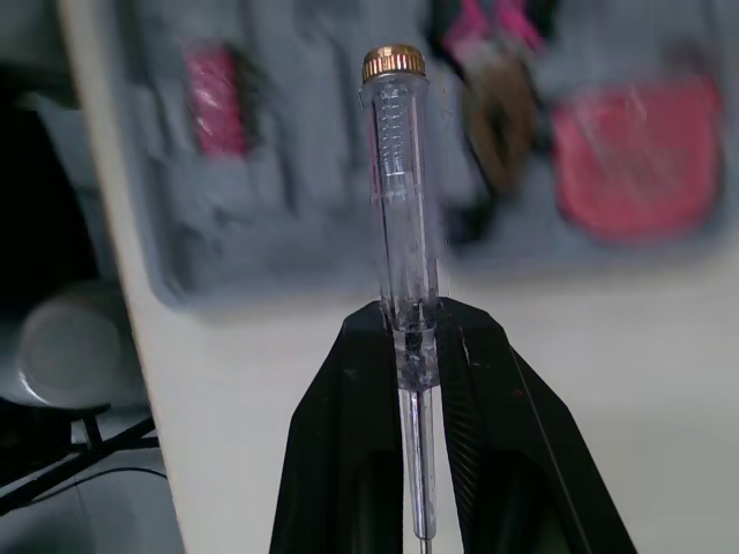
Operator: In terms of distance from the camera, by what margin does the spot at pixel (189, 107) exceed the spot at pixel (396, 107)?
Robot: Approximately 106 millimeters.
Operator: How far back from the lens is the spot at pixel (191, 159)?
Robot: Maybe 203 millimeters.
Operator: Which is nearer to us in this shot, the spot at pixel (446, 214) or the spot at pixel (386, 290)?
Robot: That's the spot at pixel (386, 290).
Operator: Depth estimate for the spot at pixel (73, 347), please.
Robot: I'd say 324 millimeters.
